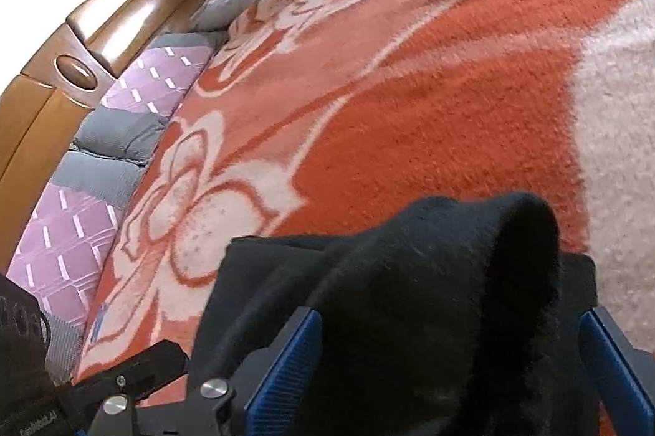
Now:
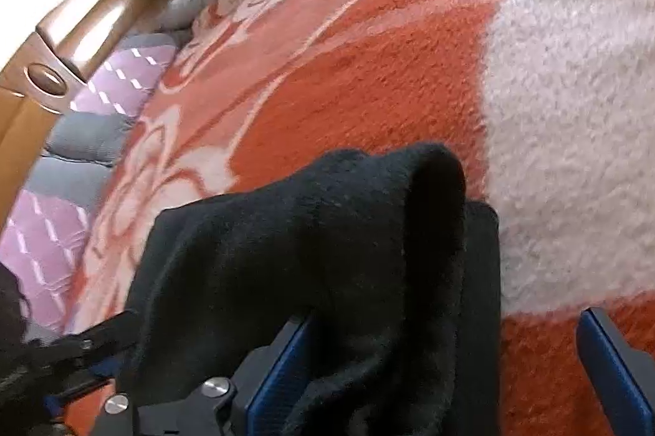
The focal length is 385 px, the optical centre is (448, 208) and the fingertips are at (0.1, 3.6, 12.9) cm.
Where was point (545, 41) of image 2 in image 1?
[631, 98]
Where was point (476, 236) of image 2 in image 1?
[575, 285]
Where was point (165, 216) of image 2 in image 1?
[238, 249]
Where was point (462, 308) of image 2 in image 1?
[559, 356]
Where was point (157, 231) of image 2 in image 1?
[231, 265]
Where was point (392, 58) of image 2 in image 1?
[474, 95]
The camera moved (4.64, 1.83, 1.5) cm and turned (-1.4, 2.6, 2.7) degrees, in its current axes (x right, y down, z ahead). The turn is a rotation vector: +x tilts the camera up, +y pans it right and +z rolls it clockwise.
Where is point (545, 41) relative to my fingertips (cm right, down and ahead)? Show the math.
Match in image 1: (631, 98)
Lens distortion: too large to triangulate
Depth ≈ 21.0 cm
Right of the camera ≈ 5.8 cm
Down from the camera ≈ -10.0 cm
From the fingertips = (right, down, depth) − fingertips = (5.8, -10.0, 21.0) − (0.1, 3.6, 12.9) = (5.7, -13.6, 8.1) cm
Would the fingertips close on that exact spot? no
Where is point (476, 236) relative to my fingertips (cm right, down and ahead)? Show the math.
Match in image 1: (575, 285)
Lens distortion: too large to triangulate
Depth ≈ 16.0 cm
Right of the camera = (x − centre x) × depth / focal length = (476 − 448) × 16.0 / 385 = 1.2 cm
Down from the camera = (y − centre y) × depth / focal length = (236 − 208) × 16.0 / 385 = 1.2 cm
From the fingertips = (right, down, depth) − fingertips = (1.2, 1.2, 16.0) − (0.1, 3.6, 12.9) = (1.1, -2.4, 3.1) cm
Would the fingertips close on that exact spot? no
